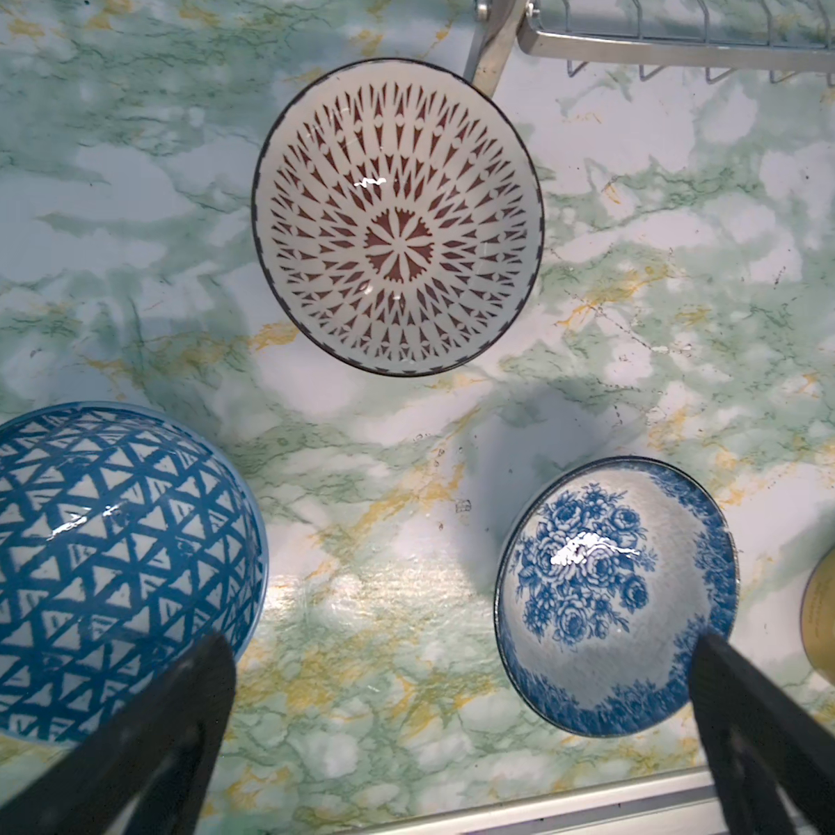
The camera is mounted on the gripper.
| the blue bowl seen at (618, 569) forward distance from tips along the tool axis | 5.0 in |
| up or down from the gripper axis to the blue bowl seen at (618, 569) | down |
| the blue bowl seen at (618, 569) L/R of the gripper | right |
